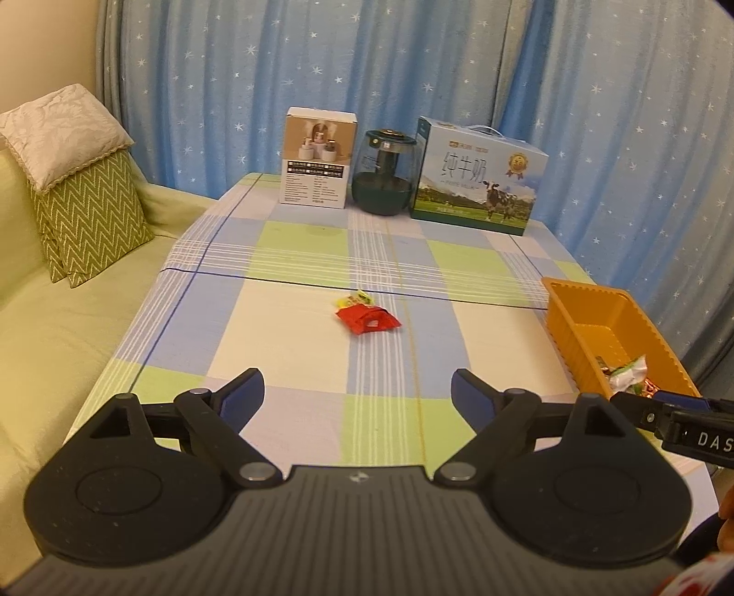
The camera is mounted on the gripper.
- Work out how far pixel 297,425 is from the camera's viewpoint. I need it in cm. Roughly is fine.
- approximately 30 cm
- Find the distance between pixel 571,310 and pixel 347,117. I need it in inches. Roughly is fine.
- approximately 21 in
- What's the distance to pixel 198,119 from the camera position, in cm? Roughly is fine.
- approximately 103 cm
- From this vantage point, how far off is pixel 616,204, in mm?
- approximately 768 mm
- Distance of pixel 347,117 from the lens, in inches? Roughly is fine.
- approximately 24 in
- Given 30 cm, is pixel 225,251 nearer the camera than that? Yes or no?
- no
